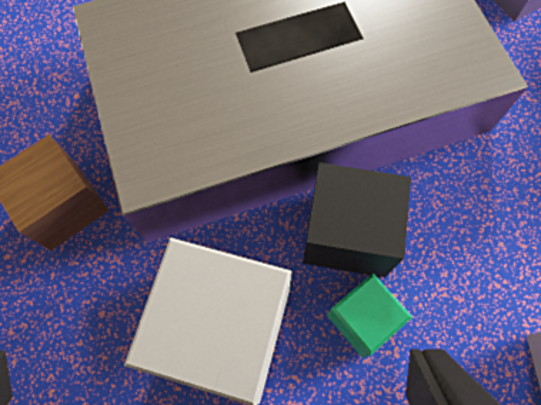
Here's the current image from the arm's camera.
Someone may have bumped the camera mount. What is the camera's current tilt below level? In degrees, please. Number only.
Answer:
71
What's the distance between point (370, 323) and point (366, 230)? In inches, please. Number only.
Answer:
1.2
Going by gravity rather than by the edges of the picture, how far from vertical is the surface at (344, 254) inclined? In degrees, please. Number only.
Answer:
1
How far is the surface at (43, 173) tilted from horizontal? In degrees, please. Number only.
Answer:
0
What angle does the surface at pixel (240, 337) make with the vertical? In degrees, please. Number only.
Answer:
90
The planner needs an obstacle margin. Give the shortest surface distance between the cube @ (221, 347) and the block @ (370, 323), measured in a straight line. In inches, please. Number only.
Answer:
0.6
